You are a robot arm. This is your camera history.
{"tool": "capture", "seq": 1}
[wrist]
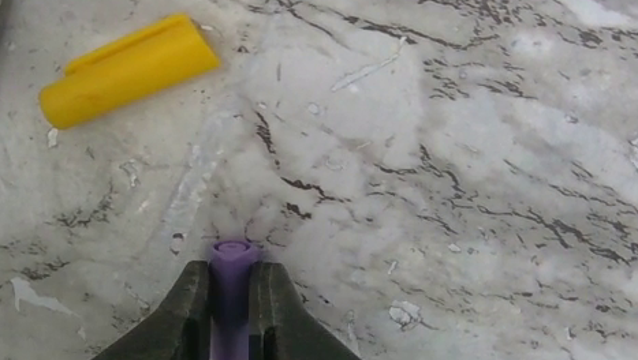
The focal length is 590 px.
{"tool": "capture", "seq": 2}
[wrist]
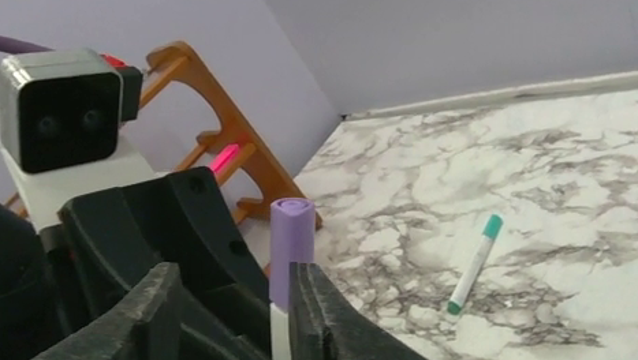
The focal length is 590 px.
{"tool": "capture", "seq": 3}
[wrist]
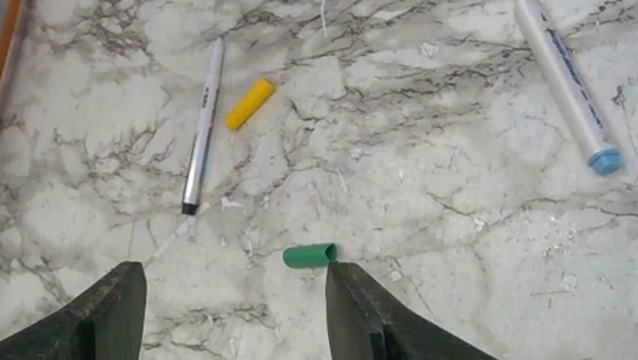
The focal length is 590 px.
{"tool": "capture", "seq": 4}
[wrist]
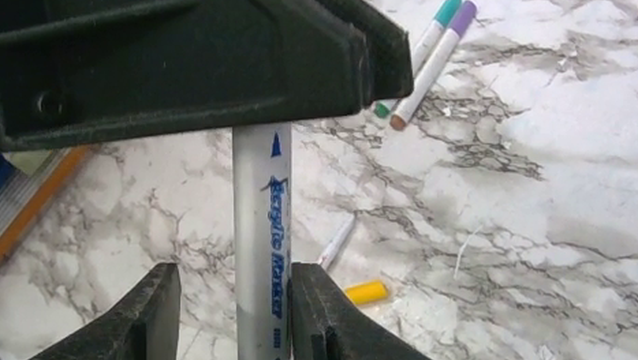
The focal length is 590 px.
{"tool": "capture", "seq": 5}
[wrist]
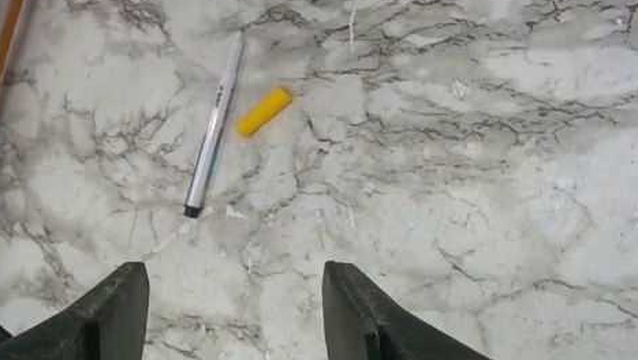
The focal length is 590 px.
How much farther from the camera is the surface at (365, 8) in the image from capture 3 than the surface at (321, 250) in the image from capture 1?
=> 0.210 metres
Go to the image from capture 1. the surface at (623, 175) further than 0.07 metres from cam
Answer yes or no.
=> Yes
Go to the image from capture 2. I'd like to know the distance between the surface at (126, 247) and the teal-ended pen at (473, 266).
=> 0.453 metres
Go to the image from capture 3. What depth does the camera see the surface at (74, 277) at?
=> 0.469 metres
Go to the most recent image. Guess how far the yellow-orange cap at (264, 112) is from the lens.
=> 0.366 metres
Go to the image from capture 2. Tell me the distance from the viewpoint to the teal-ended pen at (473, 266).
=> 0.594 metres
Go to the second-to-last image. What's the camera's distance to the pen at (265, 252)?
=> 0.132 metres
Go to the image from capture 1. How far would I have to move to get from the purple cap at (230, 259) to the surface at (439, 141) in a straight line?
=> 0.057 metres
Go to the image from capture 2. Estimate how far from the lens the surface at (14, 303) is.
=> 0.255 metres
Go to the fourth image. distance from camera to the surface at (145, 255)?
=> 0.520 metres
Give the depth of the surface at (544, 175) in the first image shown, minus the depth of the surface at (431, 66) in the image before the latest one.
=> -0.343 metres
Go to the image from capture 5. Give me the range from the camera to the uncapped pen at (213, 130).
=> 0.387 metres
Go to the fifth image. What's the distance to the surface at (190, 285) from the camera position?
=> 0.384 metres
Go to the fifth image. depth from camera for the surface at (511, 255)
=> 0.275 metres
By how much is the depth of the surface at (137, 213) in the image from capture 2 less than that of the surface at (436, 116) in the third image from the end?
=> 0.095 metres
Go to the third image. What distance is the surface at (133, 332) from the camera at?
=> 0.127 metres
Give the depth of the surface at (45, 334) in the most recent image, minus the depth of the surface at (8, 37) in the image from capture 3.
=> -0.497 metres
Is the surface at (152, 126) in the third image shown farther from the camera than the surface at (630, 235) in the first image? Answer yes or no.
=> Yes
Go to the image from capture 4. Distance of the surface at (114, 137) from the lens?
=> 0.121 metres
